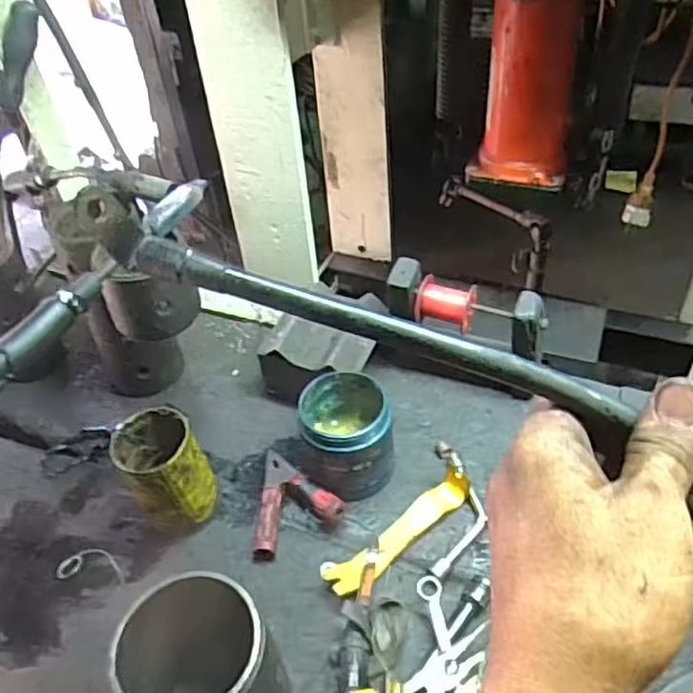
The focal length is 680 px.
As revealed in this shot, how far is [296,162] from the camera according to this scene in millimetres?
920

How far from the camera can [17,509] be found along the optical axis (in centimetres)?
73.7

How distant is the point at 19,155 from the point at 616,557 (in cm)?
77.8

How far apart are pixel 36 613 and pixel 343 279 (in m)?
0.899

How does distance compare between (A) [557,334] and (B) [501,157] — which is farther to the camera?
(A) [557,334]

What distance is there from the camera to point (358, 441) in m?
0.639

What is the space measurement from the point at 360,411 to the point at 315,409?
56 millimetres

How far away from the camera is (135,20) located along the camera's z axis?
2.033 meters

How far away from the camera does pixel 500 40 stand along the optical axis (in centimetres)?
81.7

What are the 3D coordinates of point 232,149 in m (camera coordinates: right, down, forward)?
(-0.159, -0.275, 0.950)

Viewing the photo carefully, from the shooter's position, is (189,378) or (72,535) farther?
(189,378)

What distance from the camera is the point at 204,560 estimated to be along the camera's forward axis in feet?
2.188

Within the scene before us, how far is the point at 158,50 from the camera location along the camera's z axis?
2111 mm

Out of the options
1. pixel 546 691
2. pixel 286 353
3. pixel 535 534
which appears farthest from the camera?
pixel 286 353

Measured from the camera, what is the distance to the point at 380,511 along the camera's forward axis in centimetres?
69.7

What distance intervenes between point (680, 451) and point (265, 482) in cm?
51.7

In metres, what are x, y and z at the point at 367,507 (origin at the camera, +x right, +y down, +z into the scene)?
(0.021, 0.165, 0.695)

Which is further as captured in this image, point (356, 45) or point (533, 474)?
point (356, 45)

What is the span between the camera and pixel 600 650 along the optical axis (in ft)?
0.674

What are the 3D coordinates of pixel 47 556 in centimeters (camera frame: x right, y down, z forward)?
(-31.1, 21.7, 70.5)

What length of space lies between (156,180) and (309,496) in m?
0.364

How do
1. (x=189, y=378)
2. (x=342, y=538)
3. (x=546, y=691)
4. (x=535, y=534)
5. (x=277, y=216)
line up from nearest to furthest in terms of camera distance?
(x=546, y=691) → (x=535, y=534) → (x=342, y=538) → (x=189, y=378) → (x=277, y=216)

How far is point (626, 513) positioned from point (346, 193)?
1.125 metres
